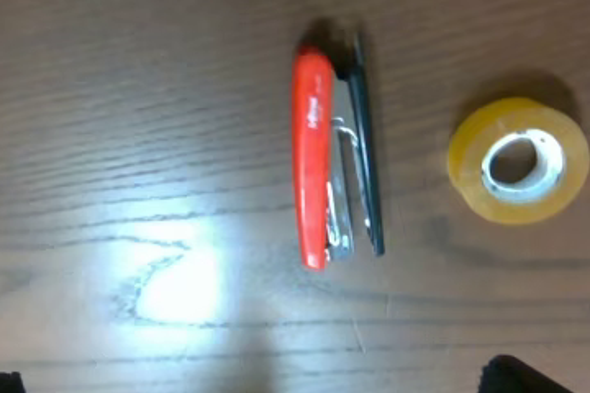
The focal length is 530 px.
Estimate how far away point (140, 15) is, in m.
0.23
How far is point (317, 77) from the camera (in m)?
0.21
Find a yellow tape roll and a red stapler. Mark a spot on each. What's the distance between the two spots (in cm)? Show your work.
Yellow tape roll: at (513, 123), depth ≈ 22.2 cm
Red stapler: at (331, 103), depth ≈ 22.6 cm
Gap in the image plane ≈ 7.7 cm
Depth gap = 22.6 - 22.2 = 0.4 cm
Straight-line distance = sqrt(gap in the image plane^2 + depth gap^2) = sqrt(7.7^2 + 0.4^2) = 7.7 cm
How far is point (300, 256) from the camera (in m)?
0.28
